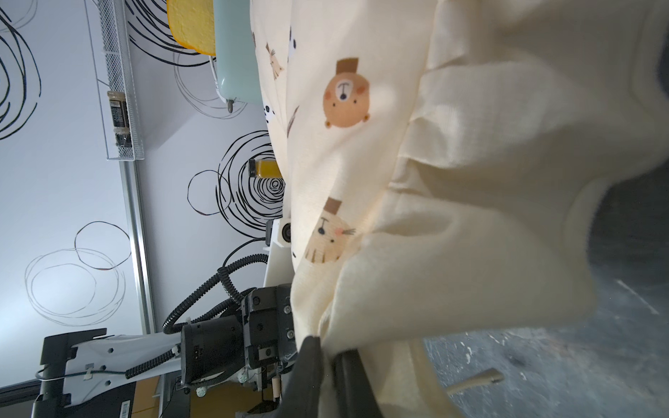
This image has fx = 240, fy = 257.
Checking: how far is point (76, 310) from my camera right now, in inches?
23.7 inches
Ranking point (424, 133) and point (601, 227) by distance from the camera, which comes out farther?
Point (601, 227)
Point (402, 164) closer than 3.9 inches to the lens? True or false?
True
From this vantage point, how far off is point (219, 164), in inches?
26.5 inches
Work out how far point (421, 84) is from point (470, 122). In inches, please.
0.7 inches
Could you estimate how far point (470, 122) is from the camera, in inches?
2.6 inches
Tell me the distance from the viewpoint to point (421, 84). In inches, please.
2.9 inches
